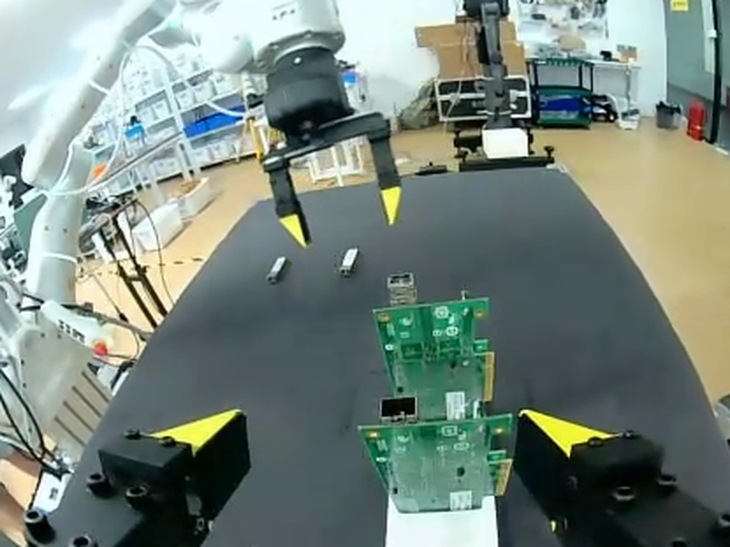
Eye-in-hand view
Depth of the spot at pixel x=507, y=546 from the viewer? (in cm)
19 centimetres.
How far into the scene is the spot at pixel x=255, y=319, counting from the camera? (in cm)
47 centimetres.
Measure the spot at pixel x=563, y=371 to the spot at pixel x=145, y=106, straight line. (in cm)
537 centimetres.
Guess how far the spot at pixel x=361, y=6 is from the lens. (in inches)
115 inches.
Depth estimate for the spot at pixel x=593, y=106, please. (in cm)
304 centimetres.
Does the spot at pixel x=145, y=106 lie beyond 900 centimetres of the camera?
No.
